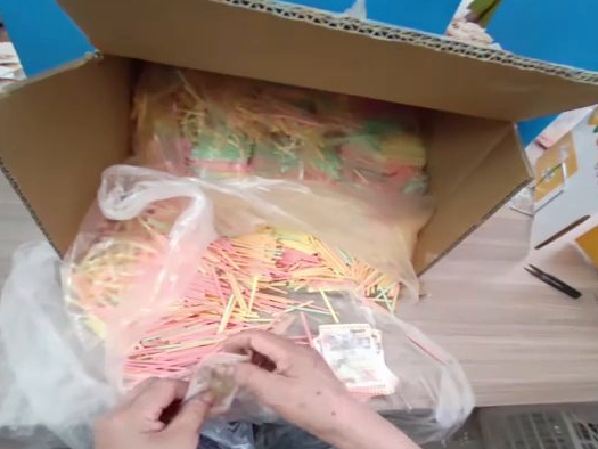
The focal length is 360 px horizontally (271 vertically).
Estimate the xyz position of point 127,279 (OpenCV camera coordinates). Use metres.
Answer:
(-0.181, 0.077, 0.368)

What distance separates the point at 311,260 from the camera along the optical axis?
1.534 ft

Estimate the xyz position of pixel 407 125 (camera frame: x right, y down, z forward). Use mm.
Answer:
(154, -179, 560)

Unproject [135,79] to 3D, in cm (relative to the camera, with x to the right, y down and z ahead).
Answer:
(-17.4, -19.7, 43.6)

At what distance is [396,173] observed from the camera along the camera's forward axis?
54.9 cm

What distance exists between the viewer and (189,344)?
34.8 cm

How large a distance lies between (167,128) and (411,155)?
33.2 cm

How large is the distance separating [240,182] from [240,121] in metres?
0.134

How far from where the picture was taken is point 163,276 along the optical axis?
30.0 centimetres

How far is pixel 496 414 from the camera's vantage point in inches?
34.91

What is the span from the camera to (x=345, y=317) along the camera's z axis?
0.431m

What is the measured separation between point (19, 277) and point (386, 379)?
0.405 meters

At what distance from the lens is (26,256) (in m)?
0.348

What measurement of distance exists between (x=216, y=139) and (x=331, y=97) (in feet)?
0.602

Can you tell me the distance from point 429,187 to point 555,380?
0.397 m

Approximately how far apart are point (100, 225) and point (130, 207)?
9.6cm

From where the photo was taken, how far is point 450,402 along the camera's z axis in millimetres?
355

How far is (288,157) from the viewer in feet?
1.522
